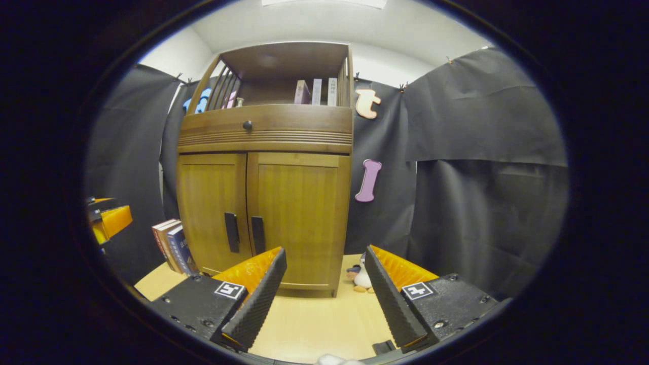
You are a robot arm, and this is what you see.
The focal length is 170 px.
range to the surface at (391, 177): 102.5 cm
the surface at (388, 100) camera distance: 97.9 cm
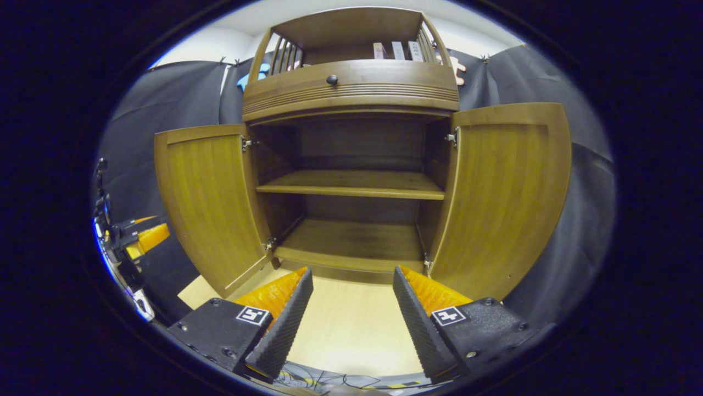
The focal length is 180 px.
range to the surface at (307, 253): 58.5 cm
the surface at (440, 175) camera distance: 42.8 cm
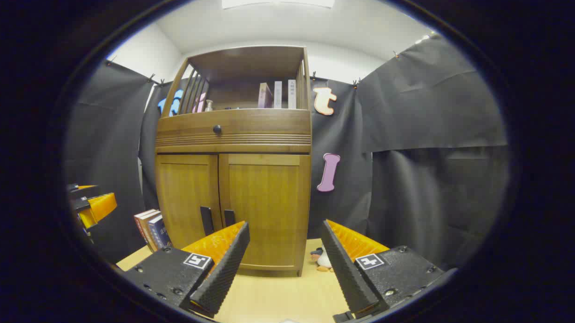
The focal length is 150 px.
range to the surface at (194, 139): 40.5 cm
the surface at (348, 205) camera distance: 102.1 cm
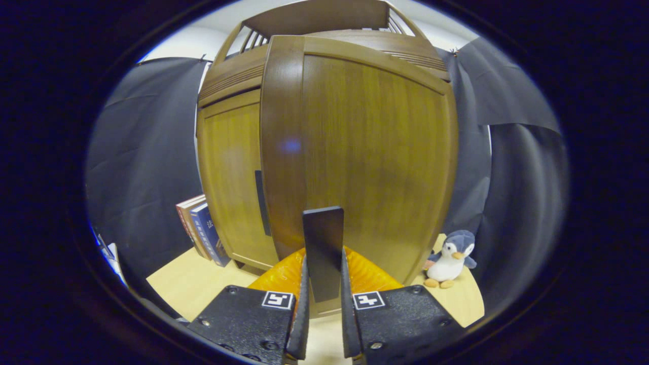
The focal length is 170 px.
range to the surface at (271, 131): 12.8 cm
the surface at (355, 264) camera distance: 10.9 cm
